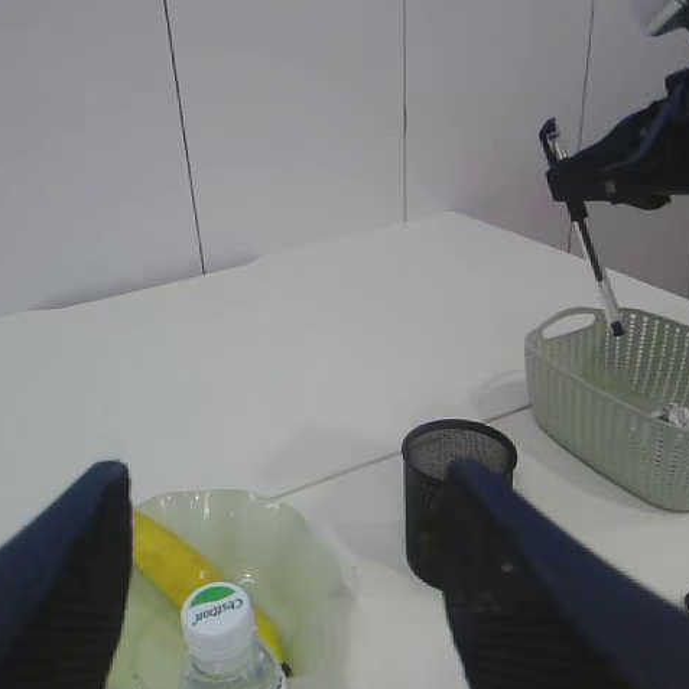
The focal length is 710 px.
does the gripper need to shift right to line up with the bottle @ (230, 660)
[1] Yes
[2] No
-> [2] No
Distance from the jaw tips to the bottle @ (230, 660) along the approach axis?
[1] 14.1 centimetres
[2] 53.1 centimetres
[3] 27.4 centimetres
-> [1] 14.1 centimetres
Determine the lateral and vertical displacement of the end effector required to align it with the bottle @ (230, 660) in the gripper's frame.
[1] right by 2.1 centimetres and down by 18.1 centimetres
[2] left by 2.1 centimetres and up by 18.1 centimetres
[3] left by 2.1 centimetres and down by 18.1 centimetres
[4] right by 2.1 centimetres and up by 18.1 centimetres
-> [3] left by 2.1 centimetres and down by 18.1 centimetres
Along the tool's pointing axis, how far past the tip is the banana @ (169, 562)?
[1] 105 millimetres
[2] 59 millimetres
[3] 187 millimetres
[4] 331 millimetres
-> [4] 331 millimetres
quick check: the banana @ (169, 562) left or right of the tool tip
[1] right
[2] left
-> [2] left
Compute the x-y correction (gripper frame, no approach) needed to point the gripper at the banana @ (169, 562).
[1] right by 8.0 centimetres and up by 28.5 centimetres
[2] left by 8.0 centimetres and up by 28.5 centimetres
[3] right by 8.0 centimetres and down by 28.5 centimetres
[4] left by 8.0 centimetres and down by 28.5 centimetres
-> [4] left by 8.0 centimetres and down by 28.5 centimetres
